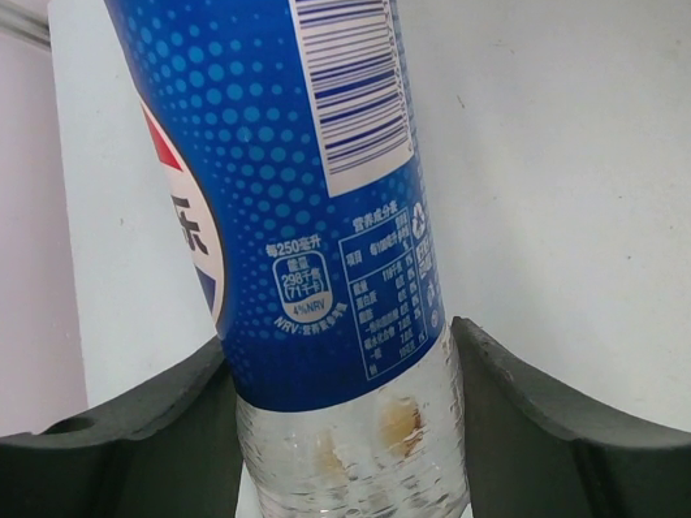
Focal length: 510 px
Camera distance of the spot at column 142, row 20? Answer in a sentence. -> In camera coordinates, the spot at column 142, row 20 has a depth of 0.080m.
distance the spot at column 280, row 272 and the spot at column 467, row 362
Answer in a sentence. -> The distance from the spot at column 280, row 272 to the spot at column 467, row 362 is 0.059m.
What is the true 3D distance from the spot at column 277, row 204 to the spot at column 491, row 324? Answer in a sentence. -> The straight-line distance between the spot at column 277, row 204 and the spot at column 491, row 324 is 0.229m.
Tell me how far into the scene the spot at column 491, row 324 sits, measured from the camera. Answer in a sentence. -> The distance from the camera to the spot at column 491, row 324 is 0.290m.
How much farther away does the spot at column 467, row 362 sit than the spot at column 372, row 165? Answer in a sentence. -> Along the optical axis, the spot at column 467, row 362 lies beyond the spot at column 372, row 165 by 0.035m.
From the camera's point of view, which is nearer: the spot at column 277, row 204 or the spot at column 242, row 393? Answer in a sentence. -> Measured from the camera, the closer of the spot at column 277, row 204 and the spot at column 242, row 393 is the spot at column 277, row 204.
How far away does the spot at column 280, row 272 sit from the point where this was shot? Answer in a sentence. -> Looking through the camera, the spot at column 280, row 272 is about 0.093m away.
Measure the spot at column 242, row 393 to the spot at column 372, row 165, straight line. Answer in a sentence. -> Going straight from the spot at column 242, row 393 to the spot at column 372, row 165 covers 0.057m.
